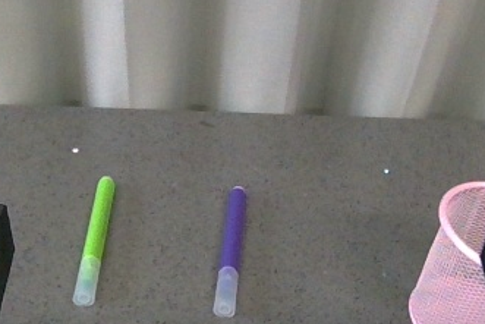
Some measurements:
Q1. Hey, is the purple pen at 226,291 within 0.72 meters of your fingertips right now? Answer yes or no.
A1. yes

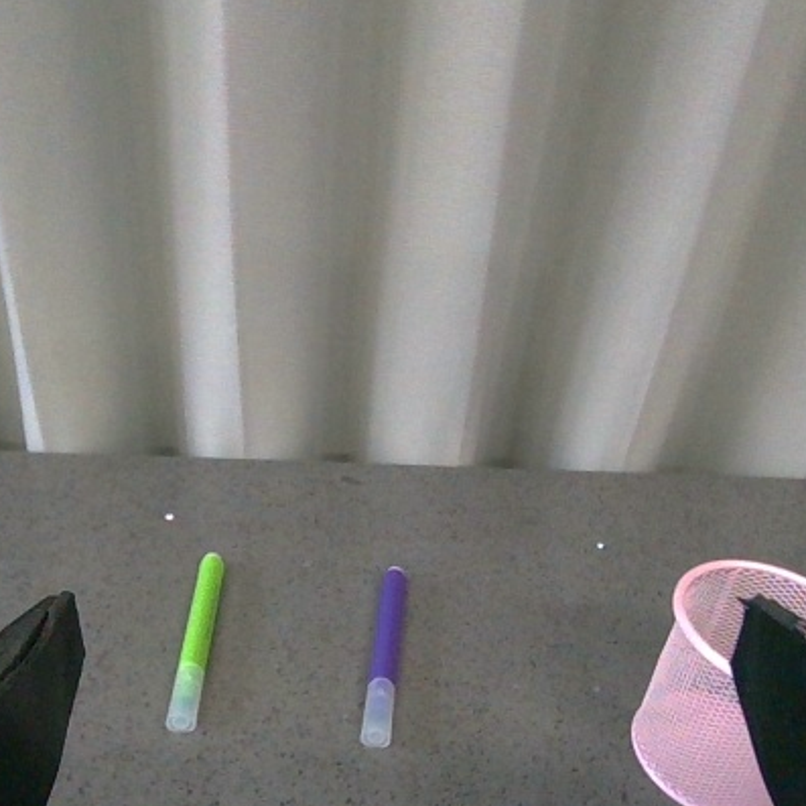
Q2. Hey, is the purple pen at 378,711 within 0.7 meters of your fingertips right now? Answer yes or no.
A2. yes

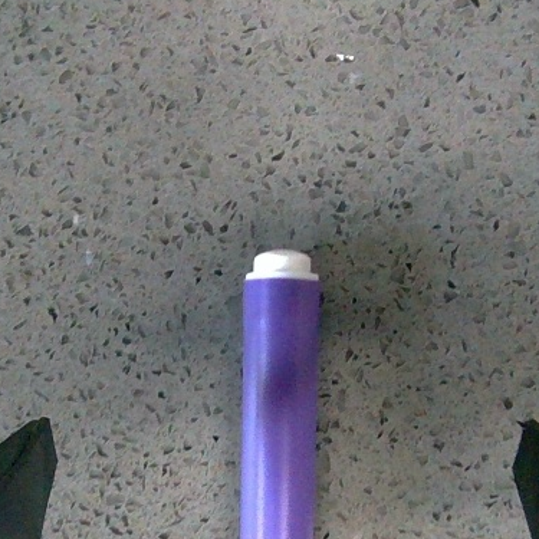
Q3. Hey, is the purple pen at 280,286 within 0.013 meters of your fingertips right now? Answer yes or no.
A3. no

